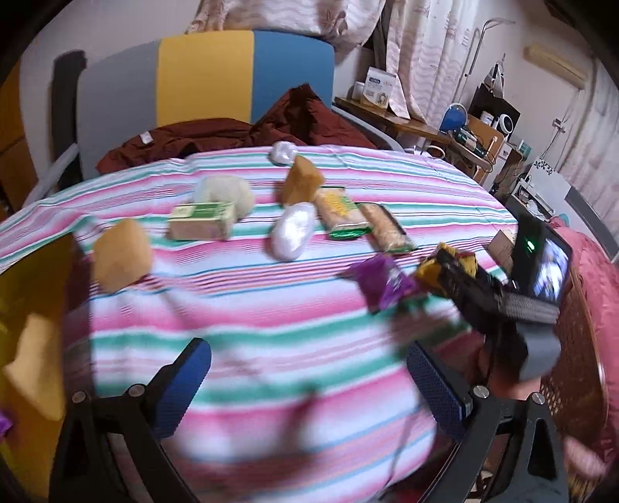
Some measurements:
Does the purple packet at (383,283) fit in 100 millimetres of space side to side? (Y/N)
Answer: Y
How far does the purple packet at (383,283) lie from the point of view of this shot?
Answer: 215 millimetres
